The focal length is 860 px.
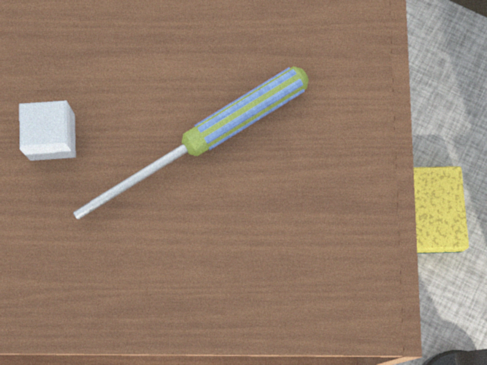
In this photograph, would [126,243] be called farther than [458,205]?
No

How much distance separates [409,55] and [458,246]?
24.2 cm

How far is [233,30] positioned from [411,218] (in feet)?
0.45

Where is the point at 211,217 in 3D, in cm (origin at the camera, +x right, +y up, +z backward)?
(-1.6, -1.8, -43.6)

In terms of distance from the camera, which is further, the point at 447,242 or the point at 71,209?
the point at 447,242

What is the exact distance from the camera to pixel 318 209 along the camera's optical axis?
1.432 ft

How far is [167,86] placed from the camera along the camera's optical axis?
1.488ft

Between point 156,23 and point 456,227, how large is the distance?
22.89 inches

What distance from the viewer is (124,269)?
0.43m

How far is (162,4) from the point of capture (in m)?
0.47

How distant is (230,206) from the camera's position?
437 millimetres

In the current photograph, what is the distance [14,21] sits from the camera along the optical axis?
0.46 metres

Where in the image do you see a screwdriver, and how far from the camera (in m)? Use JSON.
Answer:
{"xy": [218, 127], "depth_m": 0.433}

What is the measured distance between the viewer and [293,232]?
43.4 centimetres

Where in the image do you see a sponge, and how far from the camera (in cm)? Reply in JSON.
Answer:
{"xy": [440, 210], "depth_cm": 95.7}

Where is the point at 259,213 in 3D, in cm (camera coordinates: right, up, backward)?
(0.8, -1.6, -43.6)

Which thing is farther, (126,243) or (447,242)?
(447,242)

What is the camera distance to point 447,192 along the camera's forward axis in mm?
961

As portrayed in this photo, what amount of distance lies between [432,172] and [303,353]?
0.59m
